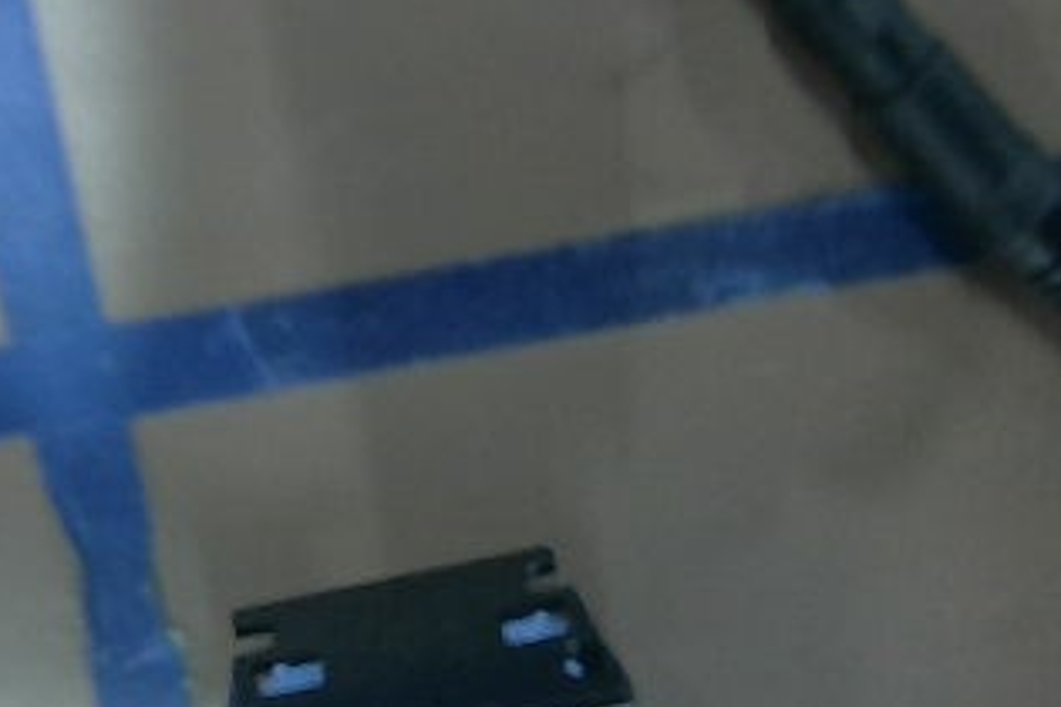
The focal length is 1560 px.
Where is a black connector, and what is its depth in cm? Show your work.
Position in the image: (998, 186)
Edges: (887, 148), (970, 73)
Apparent size = sqrt((970 - 887)^2 + (148 - 73)^2) = 112 px
True size ≈ 1.1 cm
Depth = focal length * true size / apparent size = 1560 * 1.1 / 112 = 15.3 cm
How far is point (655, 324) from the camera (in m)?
0.163
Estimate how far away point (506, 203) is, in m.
0.158
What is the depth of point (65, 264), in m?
0.155
